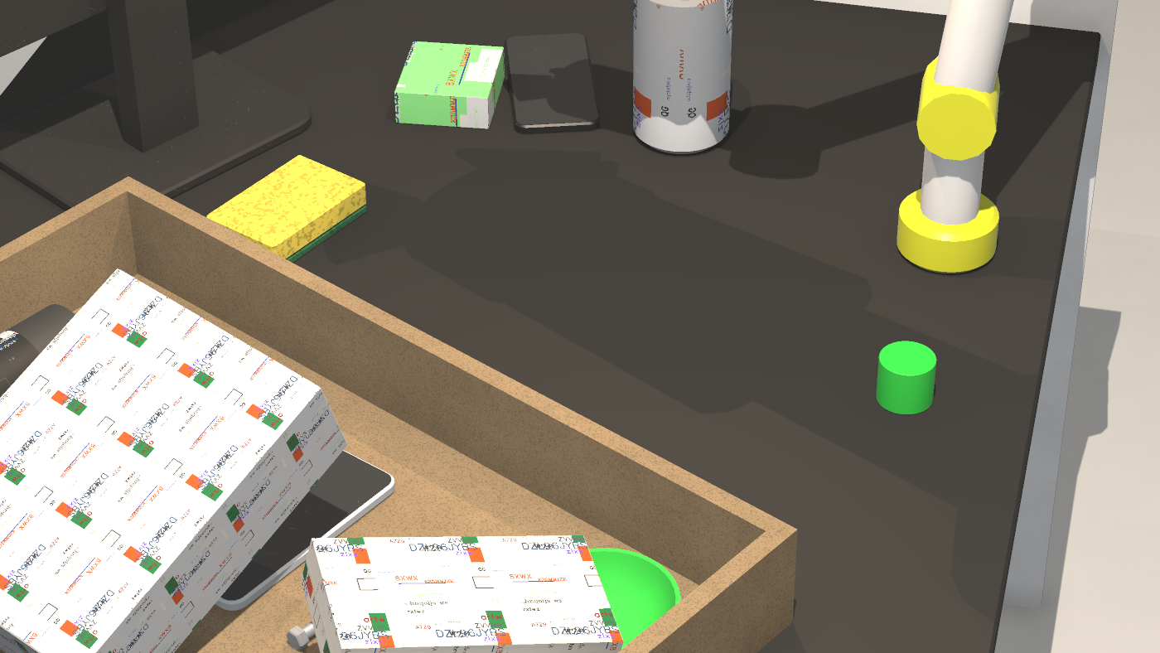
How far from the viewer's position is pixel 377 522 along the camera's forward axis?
173.4 centimetres

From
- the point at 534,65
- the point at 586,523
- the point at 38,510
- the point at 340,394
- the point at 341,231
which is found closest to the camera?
the point at 38,510

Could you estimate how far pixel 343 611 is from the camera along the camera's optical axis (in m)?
1.516

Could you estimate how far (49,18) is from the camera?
1.987 metres

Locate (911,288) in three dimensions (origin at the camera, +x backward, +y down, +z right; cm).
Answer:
(-194.3, -2.7, 23.9)

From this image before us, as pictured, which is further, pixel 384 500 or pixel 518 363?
pixel 518 363

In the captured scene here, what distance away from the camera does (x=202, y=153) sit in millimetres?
2076

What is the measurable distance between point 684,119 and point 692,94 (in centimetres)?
2.3

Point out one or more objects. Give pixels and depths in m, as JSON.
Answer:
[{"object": "box", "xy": [450, 84], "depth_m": 2.118}, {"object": "sponge", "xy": [294, 207], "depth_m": 1.986}]

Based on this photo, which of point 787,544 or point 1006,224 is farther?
point 1006,224

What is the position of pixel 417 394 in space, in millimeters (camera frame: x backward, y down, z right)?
(-1793, 46, -108)

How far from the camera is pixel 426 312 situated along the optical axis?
75.71 inches

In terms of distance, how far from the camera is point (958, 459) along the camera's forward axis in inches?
70.30

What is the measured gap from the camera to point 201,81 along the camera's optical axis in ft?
7.094

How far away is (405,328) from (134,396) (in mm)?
221

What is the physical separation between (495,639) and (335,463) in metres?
0.280

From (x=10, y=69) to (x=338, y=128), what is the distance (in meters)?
0.691

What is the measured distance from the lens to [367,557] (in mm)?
1555
